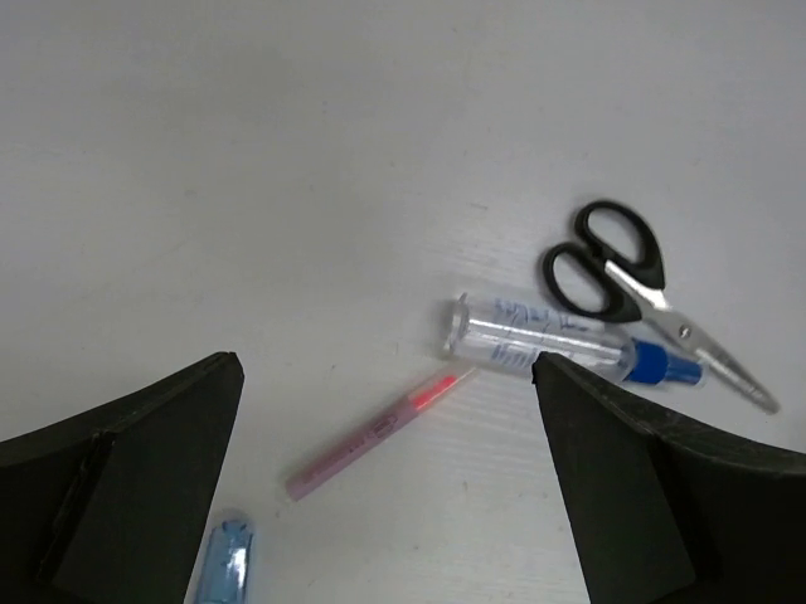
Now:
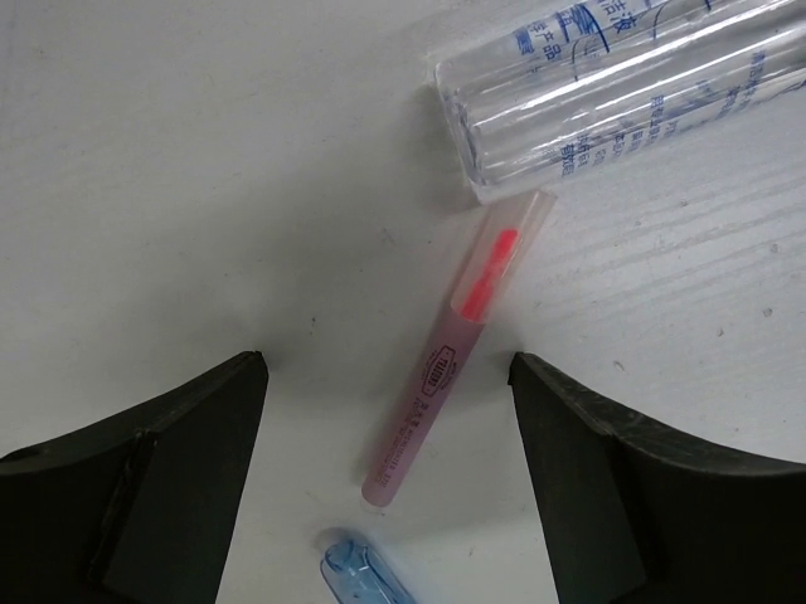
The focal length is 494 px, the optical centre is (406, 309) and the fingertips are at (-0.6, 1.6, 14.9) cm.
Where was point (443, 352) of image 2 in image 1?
[390, 417]
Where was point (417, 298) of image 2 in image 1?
[393, 384]
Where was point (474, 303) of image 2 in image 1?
[421, 400]
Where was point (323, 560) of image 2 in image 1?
[217, 527]
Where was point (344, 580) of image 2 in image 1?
[223, 546]
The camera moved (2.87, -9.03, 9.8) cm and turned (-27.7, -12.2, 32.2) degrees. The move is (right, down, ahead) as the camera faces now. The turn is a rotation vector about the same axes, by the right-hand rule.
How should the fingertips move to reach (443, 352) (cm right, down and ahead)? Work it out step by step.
In image 1: (390, 417)
Lens distortion: small
With the camera's turn undone = (390, 417) rotated by (27.7, 12.2, -32.2) degrees = (487, 146)
Disparity in y = 146 − 352 = -206 px
Pixels from centre = 146 − 309 = -163 px
Depth = (focal length × move down − pixels from centre × move ahead) / disparity = (494 × (-9.03) − (-163) × 9.8) / (-206) = (-4460.82 − (-1597.4)) / (-206) = -2863.42 / (-206) = 13.9 cm
Right of the camera = (x − centre x) × depth / focal length = (443 − 406) × 13.9 / 494 = 1.0 cm
Down from the camera = (y − centre y) × depth / focal length = (352 − 309) × 13.9 / 494 = 1.2 cm
Offset = (right, down, depth) − fingertips = (1.0, 1.2, 13.9) − (-0.6, 1.6, 14.9) = (1.6, -0.4, -1.0) cm
If I closed now, would that point be between the fingertips? maybe
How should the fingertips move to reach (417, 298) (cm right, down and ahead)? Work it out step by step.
In image 1: (393, 384)
Lens distortion: small
With the camera's turn undone = (393, 384) rotated by (27.7, 12.2, -32.2) degrees = (473, 113)
Disparity in y = 113 − 298 = -185 px
Pixels from centre = 113 − 309 = -196 px
Depth = (focal length × move down − pixels from centre × move ahead) / disparity = (494 × (-9.03) − (-196) × 9.8) / (-185) = (-4460.82 − (-1920.8)) / (-185) = -2540.02 / (-185) = 13.7 cm
Right of the camera = (x − centre x) × depth / focal length = (417 − 406) × 13.7 / 494 = 0.3 cm
Down from the camera = (y − centre y) × depth / focal length = (298 − 309) × 13.7 / 494 = -0.3 cm
Offset = (right, down, depth) − fingertips = (0.3, -0.3, 13.7) − (-0.6, 1.6, 14.9) = (0.9, -1.9, -1.2) cm
If I closed now, would that point be between the fingertips? no
